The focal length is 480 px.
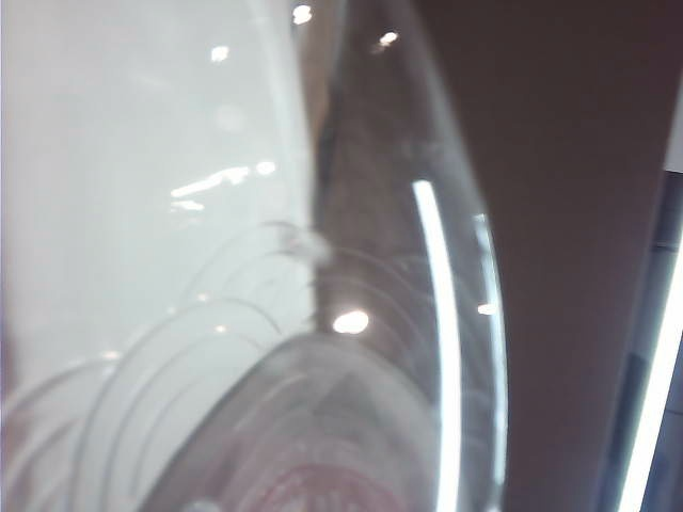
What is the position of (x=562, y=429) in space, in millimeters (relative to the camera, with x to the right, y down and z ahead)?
(210, 171, 476)

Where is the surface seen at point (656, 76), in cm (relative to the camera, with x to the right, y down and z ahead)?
(28.8, -16.6, 45.2)

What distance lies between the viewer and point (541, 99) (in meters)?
0.467

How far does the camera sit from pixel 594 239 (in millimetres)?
464

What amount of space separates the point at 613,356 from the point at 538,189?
17.5 centimetres

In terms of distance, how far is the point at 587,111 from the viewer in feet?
1.515

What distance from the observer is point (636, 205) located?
0.459 metres

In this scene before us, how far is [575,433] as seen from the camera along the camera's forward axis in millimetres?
474

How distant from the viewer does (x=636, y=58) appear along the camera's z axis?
0.454m

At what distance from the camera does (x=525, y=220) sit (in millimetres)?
473

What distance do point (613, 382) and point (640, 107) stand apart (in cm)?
26.1

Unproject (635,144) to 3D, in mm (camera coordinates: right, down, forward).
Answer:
(270, -103, 457)

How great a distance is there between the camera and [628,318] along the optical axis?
46.3 cm

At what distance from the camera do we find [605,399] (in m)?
0.469
